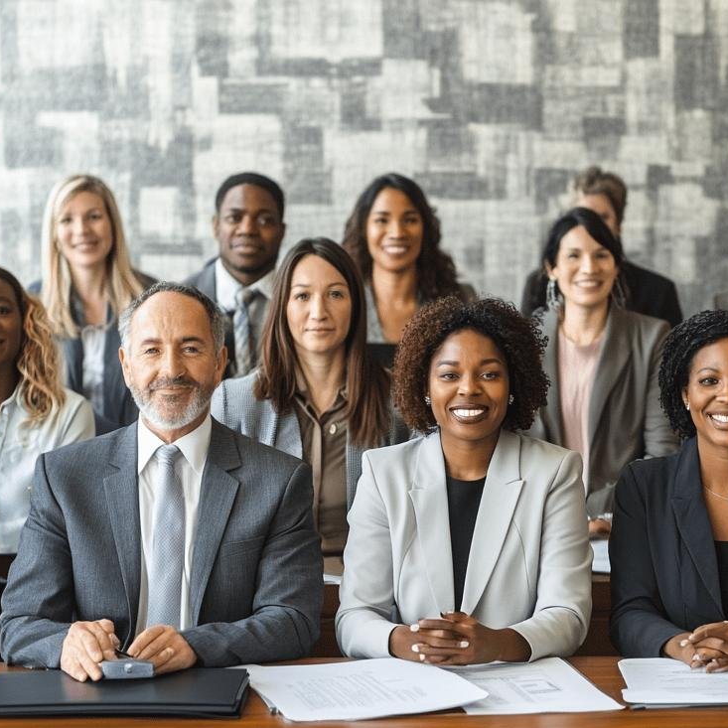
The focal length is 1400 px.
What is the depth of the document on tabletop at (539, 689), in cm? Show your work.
Opposite edges: (464, 709), (622, 704)
Actual size ~ 29.3 cm
Size in pixels = sqrt((622 - 464)**2 + (709 - 704)**2) = 158 px
Distance = focal length * actual size / size in pixels = 1400 * 29.3 / 158 = 259.6 cm
